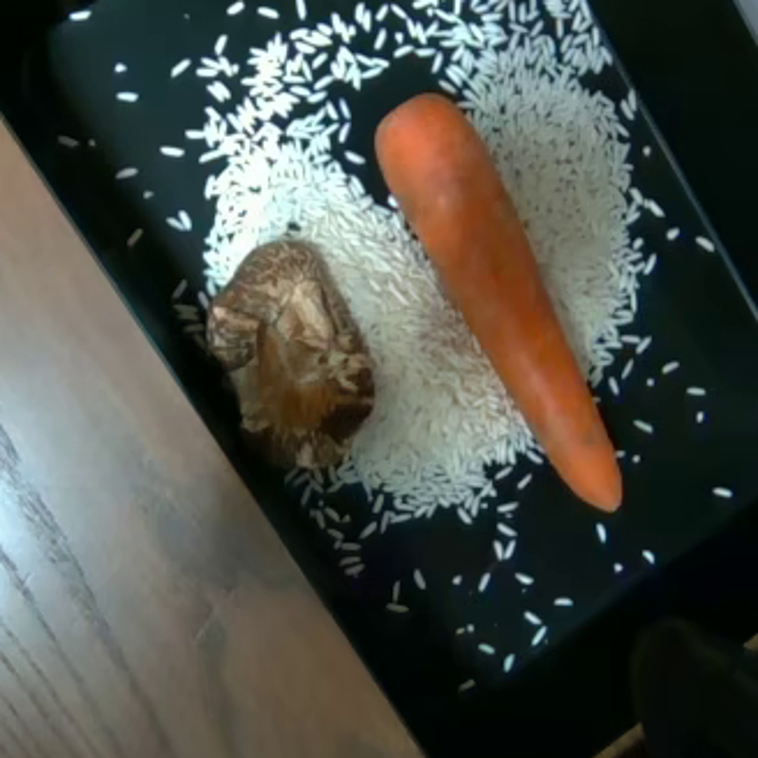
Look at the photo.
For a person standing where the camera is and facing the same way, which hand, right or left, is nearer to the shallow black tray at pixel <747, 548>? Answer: right
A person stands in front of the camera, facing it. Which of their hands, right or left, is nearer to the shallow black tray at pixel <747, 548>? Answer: left
